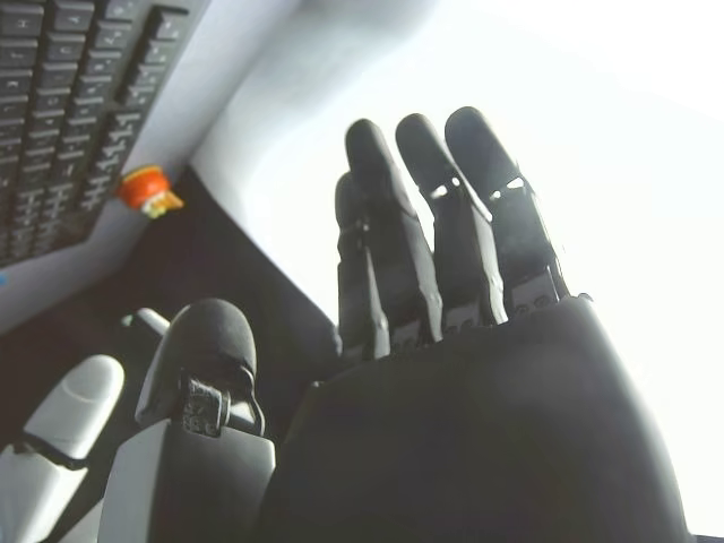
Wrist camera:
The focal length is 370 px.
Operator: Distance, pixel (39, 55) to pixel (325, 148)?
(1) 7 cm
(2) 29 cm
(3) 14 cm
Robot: (2) 29 cm
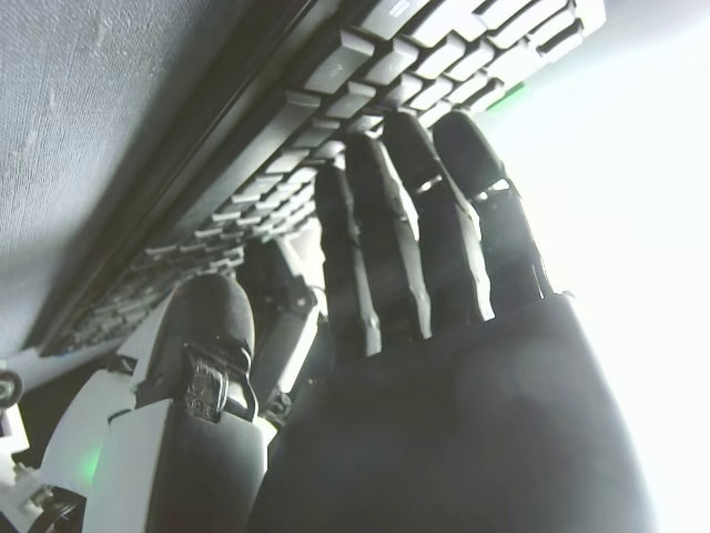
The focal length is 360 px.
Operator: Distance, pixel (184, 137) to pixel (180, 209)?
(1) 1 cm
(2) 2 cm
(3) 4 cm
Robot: (3) 4 cm
